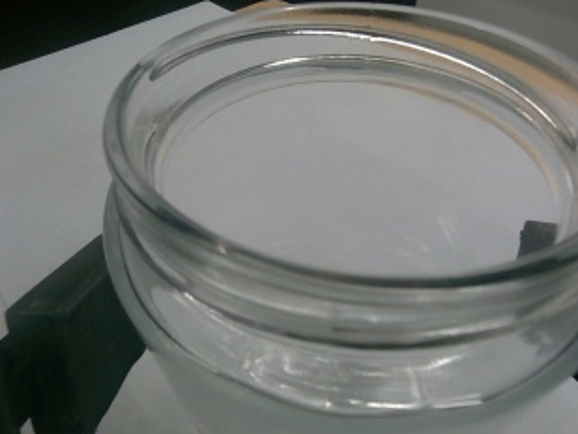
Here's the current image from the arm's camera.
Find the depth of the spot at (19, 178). 27.3 centimeters
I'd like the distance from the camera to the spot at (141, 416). 16.7 centimeters
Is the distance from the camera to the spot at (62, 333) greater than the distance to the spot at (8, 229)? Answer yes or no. no
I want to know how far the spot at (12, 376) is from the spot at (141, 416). 12.4 centimeters
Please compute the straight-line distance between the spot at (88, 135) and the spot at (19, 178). 5.5 centimeters
